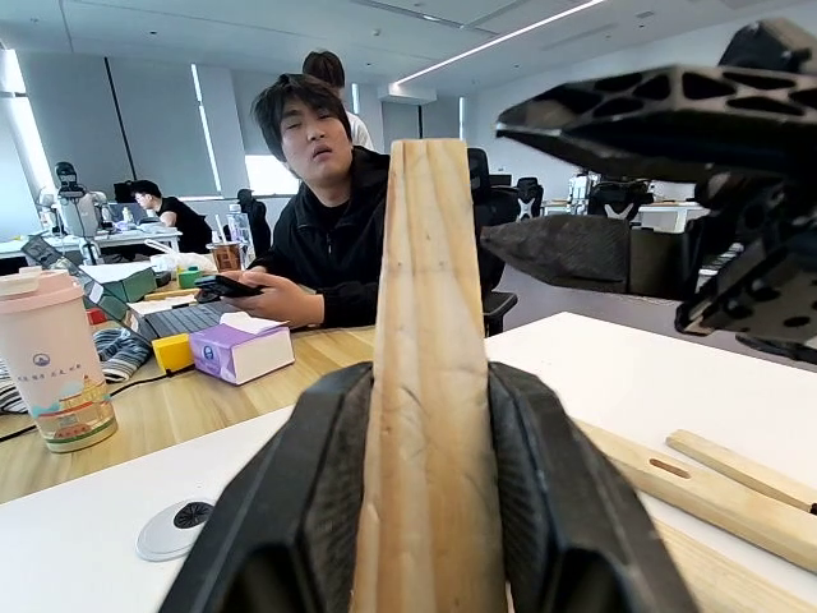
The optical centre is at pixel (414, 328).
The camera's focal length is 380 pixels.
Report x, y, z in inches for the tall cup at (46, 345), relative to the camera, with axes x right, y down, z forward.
(-14.6, 0.4, 15.0)
